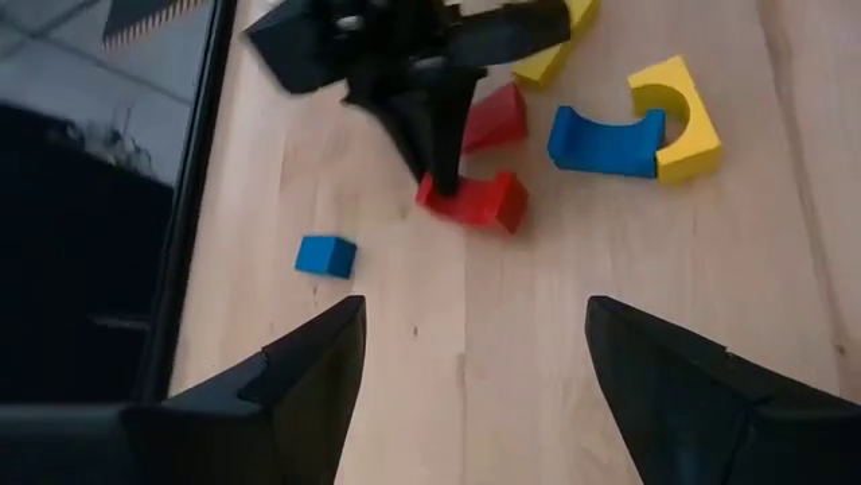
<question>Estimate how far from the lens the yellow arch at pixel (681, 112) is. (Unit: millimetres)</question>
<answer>245 millimetres.</answer>
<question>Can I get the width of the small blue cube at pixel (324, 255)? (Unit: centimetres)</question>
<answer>3.0 centimetres.</answer>
